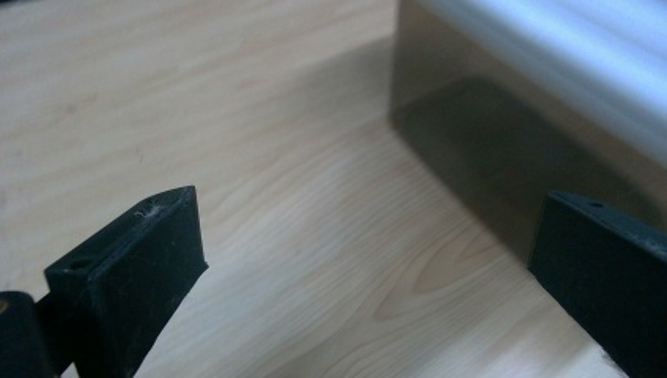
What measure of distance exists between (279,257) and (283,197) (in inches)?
1.82

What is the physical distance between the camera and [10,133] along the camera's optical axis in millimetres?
278

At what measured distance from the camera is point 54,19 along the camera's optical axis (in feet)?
1.23

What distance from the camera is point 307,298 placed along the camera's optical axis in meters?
0.21

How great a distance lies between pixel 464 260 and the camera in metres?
0.22

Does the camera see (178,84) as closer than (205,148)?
No

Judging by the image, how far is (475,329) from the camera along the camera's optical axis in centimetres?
19.8

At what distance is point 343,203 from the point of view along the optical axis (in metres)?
0.25

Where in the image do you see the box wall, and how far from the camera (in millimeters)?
(504,148), 279 millimeters

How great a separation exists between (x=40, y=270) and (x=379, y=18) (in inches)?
15.12

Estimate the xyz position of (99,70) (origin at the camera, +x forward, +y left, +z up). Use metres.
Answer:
(0.326, 0.225, 0.115)

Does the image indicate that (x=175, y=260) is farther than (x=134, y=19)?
No

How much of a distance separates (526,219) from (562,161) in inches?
2.83

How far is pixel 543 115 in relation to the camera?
0.992 ft

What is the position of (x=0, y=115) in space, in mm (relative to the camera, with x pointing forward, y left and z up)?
(289, 283, 62)

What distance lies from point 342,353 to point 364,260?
0.06 m

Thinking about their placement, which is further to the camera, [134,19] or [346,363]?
[134,19]

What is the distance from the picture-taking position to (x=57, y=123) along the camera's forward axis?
285mm
